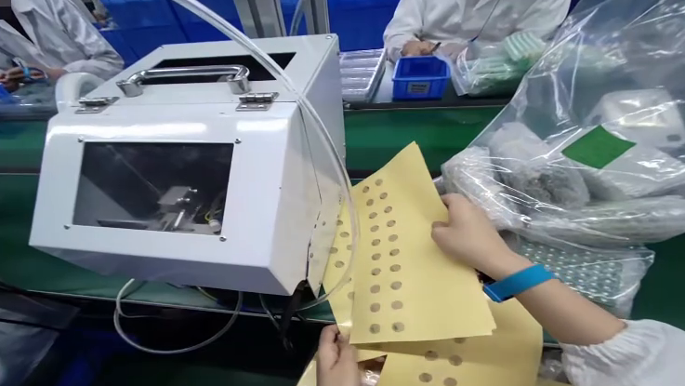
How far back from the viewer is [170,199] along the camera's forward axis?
0.25m

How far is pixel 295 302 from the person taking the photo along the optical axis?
1.041 ft

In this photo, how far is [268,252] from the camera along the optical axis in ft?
0.63

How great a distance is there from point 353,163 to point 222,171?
76.1 centimetres

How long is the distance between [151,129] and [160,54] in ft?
0.60

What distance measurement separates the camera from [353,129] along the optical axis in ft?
3.06

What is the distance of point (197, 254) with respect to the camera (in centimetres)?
19.5

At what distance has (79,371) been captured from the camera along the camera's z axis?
2.244ft

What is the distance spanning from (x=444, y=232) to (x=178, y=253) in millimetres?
259

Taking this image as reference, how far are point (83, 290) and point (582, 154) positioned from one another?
0.71 metres

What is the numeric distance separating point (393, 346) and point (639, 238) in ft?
1.04

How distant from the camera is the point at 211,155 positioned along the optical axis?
0.22 meters

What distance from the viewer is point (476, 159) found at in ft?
1.28

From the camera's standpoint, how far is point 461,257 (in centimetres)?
29.5

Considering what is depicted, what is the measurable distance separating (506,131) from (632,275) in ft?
0.93

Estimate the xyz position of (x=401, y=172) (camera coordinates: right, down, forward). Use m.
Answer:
(0.085, -0.036, 0.462)

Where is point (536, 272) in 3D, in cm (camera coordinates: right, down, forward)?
(17.5, 9.6, 25.8)

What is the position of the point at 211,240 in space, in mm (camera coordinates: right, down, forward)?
(-94, 45, 197)
